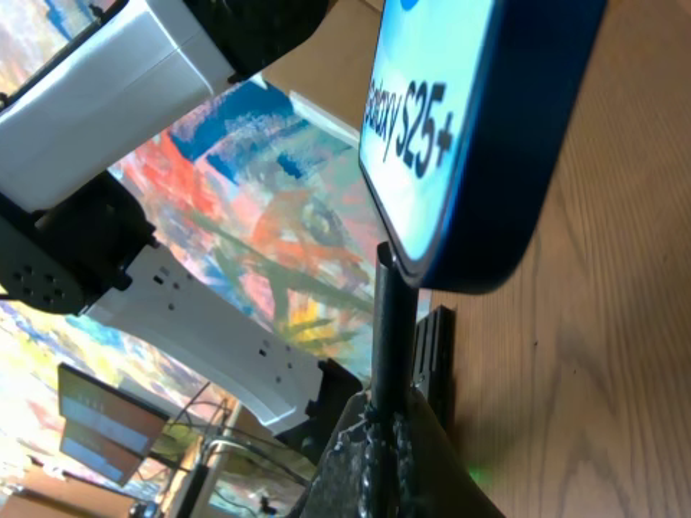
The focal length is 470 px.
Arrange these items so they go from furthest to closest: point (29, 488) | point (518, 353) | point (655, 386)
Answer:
1. point (29, 488)
2. point (518, 353)
3. point (655, 386)

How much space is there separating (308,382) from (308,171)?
2.074 ft

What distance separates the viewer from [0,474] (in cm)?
335.6

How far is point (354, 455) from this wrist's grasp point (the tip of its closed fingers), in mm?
23

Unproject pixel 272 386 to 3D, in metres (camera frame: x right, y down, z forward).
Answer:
(-0.062, 0.111, 0.410)

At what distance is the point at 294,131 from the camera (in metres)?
0.93

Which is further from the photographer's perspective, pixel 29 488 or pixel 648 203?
pixel 29 488

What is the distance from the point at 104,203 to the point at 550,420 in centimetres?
39.1

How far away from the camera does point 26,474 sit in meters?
3.23

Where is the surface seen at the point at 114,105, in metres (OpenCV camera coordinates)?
(-0.120, -0.080, 0.249)

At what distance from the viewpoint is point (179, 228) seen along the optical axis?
1.21m

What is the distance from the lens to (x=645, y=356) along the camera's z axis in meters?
0.32

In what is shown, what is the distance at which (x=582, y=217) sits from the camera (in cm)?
46.8

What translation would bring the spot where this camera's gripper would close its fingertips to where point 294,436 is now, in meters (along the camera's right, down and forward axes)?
(-0.051, 0.127, 0.333)

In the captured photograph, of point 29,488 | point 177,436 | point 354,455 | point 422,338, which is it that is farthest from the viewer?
point 29,488

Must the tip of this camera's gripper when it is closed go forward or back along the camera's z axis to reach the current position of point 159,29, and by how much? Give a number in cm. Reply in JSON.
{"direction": "forward", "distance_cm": 12.3}

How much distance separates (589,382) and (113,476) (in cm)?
256.2

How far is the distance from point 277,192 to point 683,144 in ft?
2.61

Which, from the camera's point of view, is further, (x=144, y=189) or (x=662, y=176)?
(x=144, y=189)

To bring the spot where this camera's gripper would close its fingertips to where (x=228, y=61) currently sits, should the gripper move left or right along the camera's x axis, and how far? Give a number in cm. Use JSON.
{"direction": "left", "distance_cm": 6.1}

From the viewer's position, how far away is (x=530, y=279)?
49.6 cm

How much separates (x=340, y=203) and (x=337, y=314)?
0.39m

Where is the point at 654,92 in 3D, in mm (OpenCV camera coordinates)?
(319, -172, 459)

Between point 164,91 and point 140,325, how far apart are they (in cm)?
19.5

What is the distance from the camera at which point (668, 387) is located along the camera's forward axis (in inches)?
11.68

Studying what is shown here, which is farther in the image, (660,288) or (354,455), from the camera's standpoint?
(660,288)

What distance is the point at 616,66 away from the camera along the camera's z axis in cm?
54.6
